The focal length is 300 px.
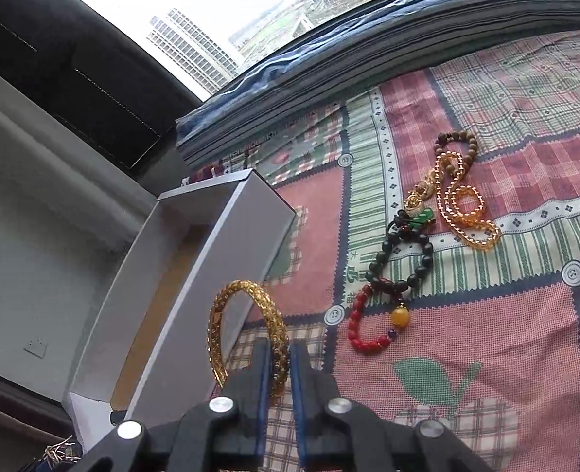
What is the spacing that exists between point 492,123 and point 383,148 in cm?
16.5

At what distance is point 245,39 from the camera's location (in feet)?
2.298

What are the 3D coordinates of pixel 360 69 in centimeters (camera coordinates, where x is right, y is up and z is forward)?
(13.6, 32.0, 49.7)

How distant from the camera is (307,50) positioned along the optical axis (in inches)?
20.51

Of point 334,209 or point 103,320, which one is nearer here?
point 334,209

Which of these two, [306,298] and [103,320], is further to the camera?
[103,320]

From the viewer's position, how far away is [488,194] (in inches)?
10.35

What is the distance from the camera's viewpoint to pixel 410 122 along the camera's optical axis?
39.7 centimetres

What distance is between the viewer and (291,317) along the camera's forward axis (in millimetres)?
338

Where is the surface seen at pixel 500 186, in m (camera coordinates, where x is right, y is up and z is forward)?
(0.224, 0.059, 0.259)

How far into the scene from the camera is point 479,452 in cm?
14.4

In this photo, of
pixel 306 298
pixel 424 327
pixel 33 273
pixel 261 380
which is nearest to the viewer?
pixel 261 380

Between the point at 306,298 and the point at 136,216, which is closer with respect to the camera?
the point at 306,298

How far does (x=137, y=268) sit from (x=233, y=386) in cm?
55.4

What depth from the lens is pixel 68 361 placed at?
809mm

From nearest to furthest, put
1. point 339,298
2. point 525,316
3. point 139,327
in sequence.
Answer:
point 525,316 < point 339,298 < point 139,327

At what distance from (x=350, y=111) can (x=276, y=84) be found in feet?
0.572

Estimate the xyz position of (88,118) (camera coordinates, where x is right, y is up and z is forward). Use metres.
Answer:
(-0.703, 0.438, 0.827)

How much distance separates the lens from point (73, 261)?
3.038 feet

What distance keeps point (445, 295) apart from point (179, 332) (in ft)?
0.929

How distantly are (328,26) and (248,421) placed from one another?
718 mm

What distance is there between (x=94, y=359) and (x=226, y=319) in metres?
0.363

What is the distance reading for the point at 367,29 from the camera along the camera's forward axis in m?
0.438
